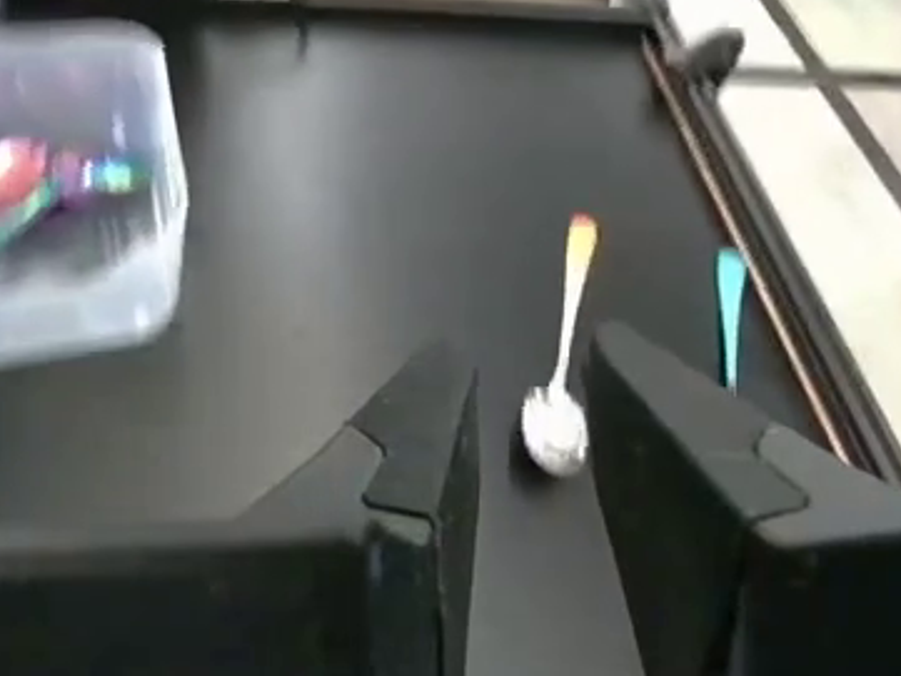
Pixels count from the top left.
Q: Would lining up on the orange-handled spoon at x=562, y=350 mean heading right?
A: Yes
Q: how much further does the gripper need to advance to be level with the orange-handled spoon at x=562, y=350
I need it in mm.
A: Approx. 299 mm
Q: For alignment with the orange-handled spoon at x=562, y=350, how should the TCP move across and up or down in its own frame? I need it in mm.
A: 53 mm right; 159 mm down
